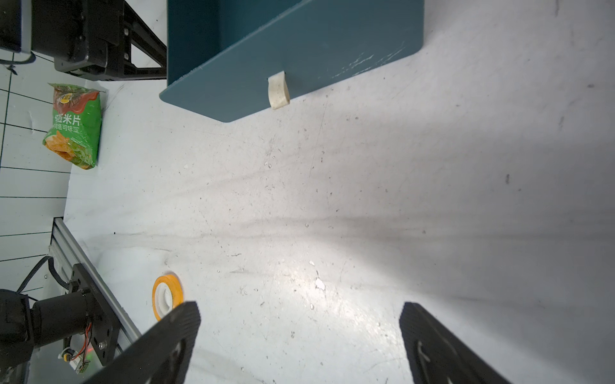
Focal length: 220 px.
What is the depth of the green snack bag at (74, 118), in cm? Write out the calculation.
Real size ≈ 13.7 cm
Edge pixels: (68, 161), (79, 86)
Size in the image = sqrt((79 - 68)^2 + (161 - 86)^2) = 76 px
Distance = focal length * real size / size in the image = 220 * 13.7 / 76 = 39.7 cm
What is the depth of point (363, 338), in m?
0.146
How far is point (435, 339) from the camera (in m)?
0.075
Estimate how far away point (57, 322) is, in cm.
32.0
